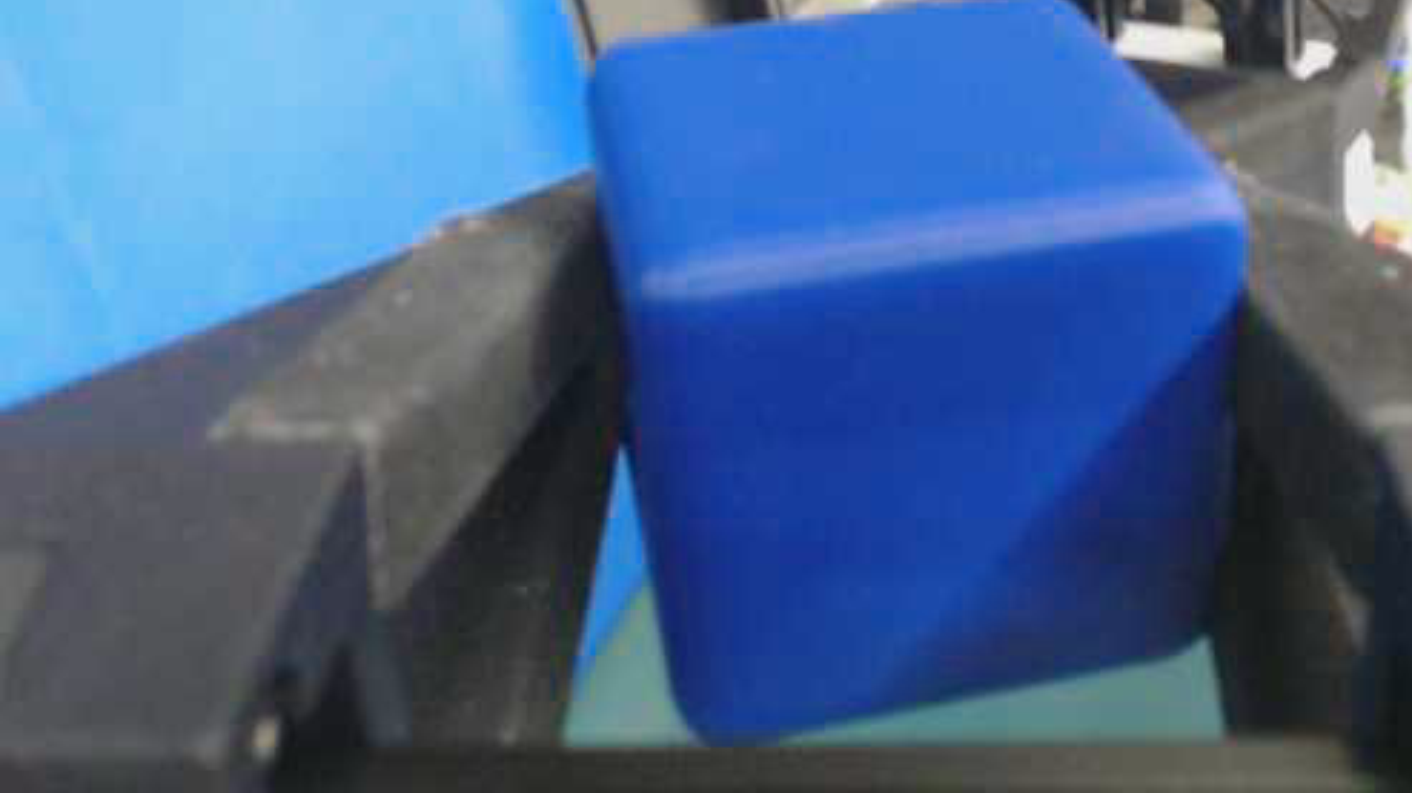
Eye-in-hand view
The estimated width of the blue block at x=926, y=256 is 0.036 meters.
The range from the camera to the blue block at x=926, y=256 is 0.105 meters.
